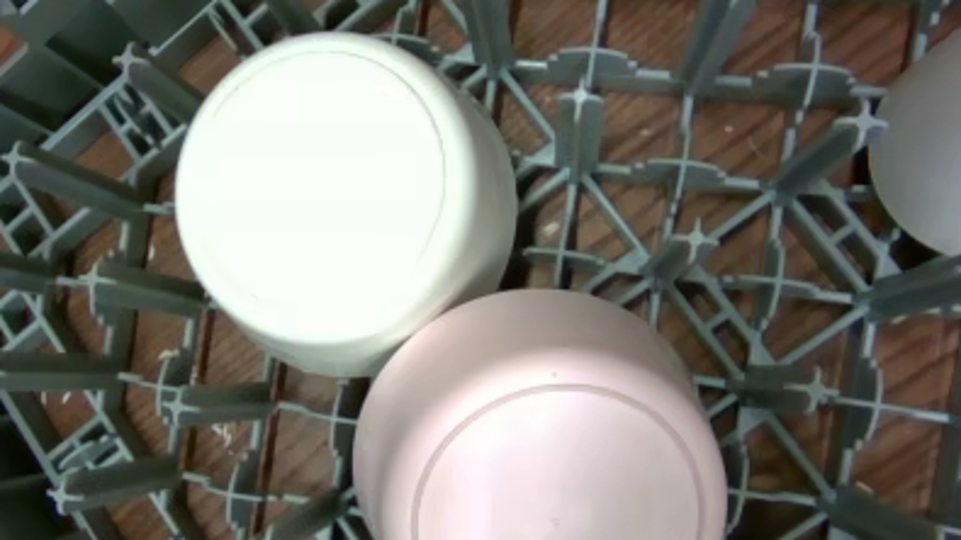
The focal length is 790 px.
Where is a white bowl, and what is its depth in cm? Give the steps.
Location: (344, 178)
Edges: (208, 287), (473, 102)
Apparent span = sqrt((473 - 208)^2 + (287 - 102)^2) = 323 px
Physical span ≈ 10.0 cm
Distance = focal length * physical span / apparent span = 790 * 10.0 / 323 = 24.5 cm
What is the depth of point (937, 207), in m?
0.242
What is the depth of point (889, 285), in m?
0.268
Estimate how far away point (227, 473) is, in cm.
34.8
